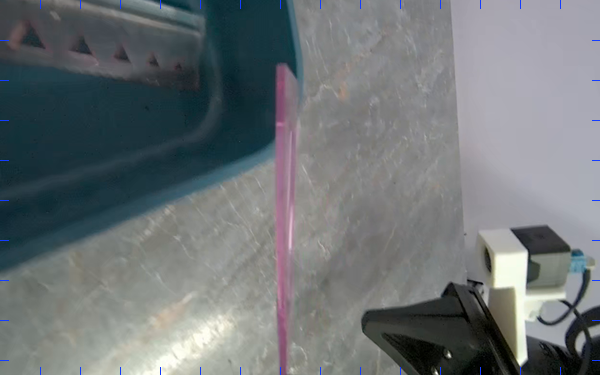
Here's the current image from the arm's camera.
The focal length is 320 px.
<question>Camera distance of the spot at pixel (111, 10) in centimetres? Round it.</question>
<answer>Approx. 16 cm.</answer>
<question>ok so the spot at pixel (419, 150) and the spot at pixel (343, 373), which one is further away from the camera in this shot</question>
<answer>The spot at pixel (419, 150).</answer>
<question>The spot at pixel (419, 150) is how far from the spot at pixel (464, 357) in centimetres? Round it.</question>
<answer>Approx. 27 cm.</answer>
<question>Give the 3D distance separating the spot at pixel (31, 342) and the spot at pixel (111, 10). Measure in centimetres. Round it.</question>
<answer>Approx. 16 cm.</answer>
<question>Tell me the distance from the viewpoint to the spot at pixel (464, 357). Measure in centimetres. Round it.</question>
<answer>Approx. 23 cm.</answer>
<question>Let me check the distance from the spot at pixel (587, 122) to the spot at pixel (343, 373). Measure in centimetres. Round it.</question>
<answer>Approx. 48 cm.</answer>
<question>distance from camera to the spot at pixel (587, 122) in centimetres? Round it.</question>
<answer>Approx. 50 cm.</answer>
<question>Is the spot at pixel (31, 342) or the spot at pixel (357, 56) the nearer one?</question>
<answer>The spot at pixel (31, 342).</answer>
